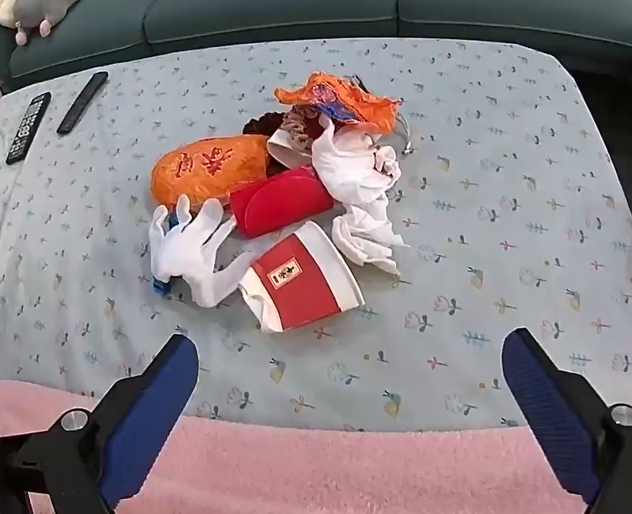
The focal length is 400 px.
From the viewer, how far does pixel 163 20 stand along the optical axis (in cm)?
92.2

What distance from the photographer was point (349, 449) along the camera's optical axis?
27.9 centimetres

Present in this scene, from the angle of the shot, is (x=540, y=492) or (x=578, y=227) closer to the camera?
(x=540, y=492)

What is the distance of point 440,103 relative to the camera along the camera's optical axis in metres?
0.459

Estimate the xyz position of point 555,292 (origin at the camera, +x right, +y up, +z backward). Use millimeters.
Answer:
(217, -36, -318)

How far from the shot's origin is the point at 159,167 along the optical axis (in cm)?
42.3

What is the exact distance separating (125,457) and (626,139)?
1.355 metres

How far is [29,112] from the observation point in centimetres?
60.7

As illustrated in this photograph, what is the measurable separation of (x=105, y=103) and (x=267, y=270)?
18.92 inches

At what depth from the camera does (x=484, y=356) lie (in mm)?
305

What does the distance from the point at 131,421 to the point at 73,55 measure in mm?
1346

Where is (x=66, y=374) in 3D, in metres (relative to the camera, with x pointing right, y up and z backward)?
(-0.260, -0.127, -0.346)

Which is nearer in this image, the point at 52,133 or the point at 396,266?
the point at 396,266

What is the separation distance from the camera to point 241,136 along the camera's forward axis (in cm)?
41.8

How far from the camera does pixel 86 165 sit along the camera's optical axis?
1.655 ft

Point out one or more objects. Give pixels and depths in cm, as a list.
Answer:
- white glove (196, 247): 37.2 cm
- red-and-white paper cup (304, 283): 33.3 cm
- red cup (281, 204): 38.4 cm
- worktop (509, 162): 39.9 cm
- orange wrapper (209, 175): 40.3 cm

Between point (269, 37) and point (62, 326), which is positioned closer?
point (62, 326)

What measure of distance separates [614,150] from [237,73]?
1052 millimetres
